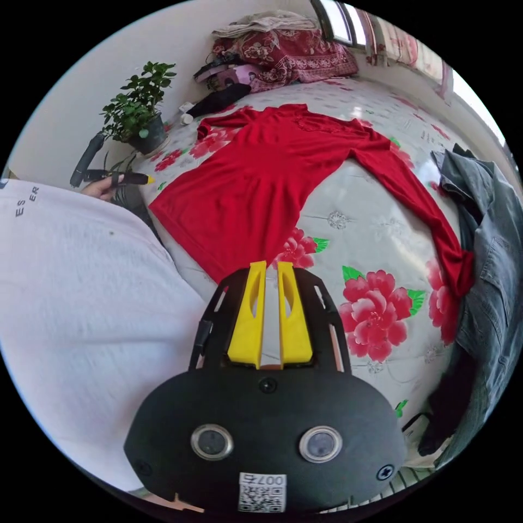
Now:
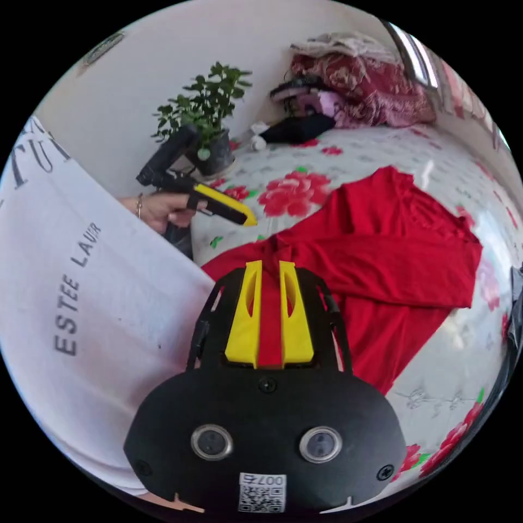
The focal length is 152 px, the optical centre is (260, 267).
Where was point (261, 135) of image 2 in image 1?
[188, 112]
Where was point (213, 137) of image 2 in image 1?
[149, 120]
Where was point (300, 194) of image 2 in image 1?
[218, 140]
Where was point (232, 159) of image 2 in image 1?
[166, 136]
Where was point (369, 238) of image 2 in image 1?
[262, 145]
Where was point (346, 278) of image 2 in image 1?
[247, 166]
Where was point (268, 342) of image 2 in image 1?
[202, 213]
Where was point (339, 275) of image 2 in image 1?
[242, 166]
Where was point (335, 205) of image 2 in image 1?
[240, 136]
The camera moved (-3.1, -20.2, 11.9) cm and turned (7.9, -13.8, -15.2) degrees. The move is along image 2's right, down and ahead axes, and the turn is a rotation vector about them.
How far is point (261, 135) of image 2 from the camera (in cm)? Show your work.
Same point in image 1: (188, 112)
Lens distortion: too large to triangulate
Depth by eye ~ 63.0 cm
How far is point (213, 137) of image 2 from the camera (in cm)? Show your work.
Same point in image 1: (149, 120)
Lens distortion: too large to triangulate
Depth by eye ~ 40.2 cm
